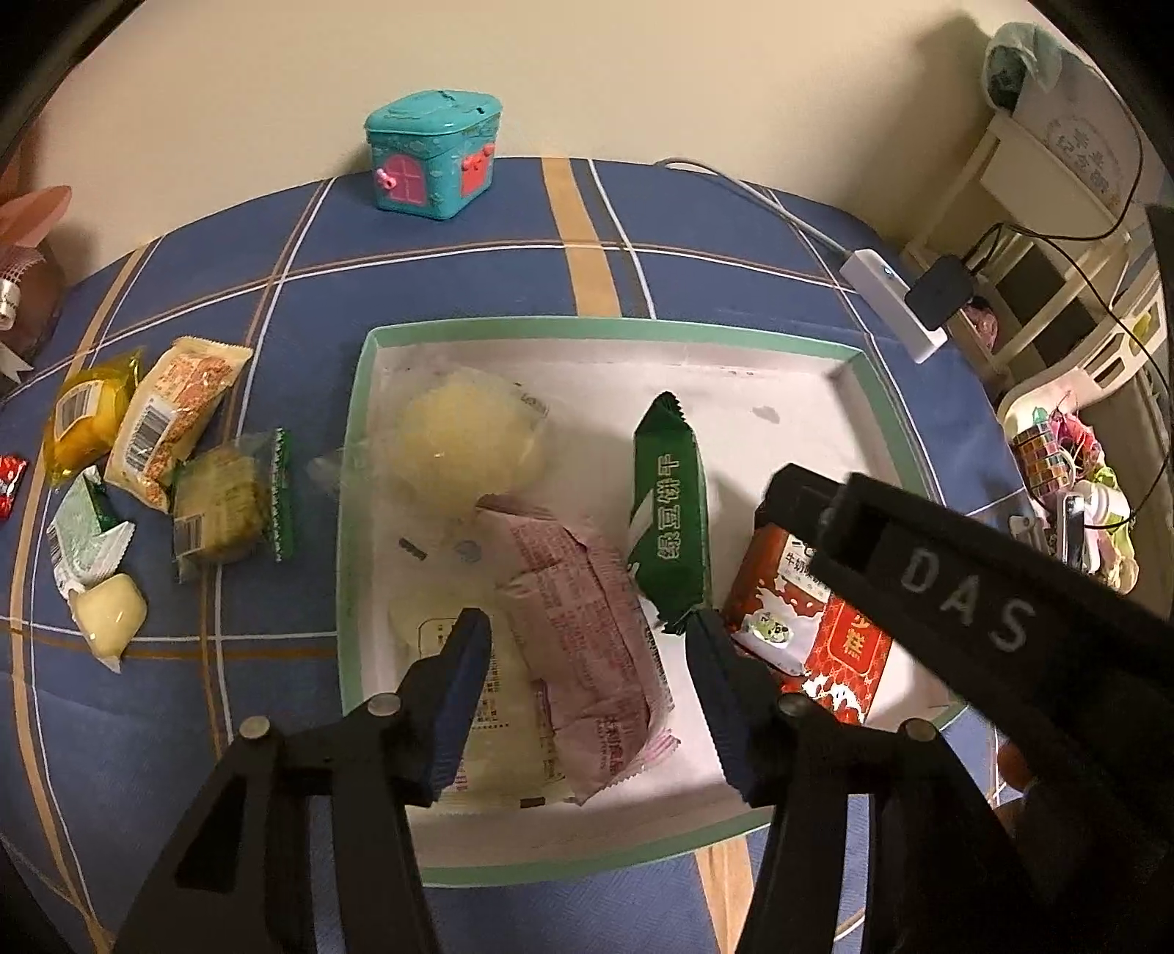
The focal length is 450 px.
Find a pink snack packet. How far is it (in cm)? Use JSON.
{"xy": [569, 594], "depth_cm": 13.6}
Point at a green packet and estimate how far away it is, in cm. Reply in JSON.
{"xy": [670, 514], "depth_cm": 15.6}
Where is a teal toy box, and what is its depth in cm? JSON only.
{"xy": [434, 140], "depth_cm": 20.0}
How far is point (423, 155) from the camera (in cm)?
21.1
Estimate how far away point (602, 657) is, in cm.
13.4
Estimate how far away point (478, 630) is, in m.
0.106
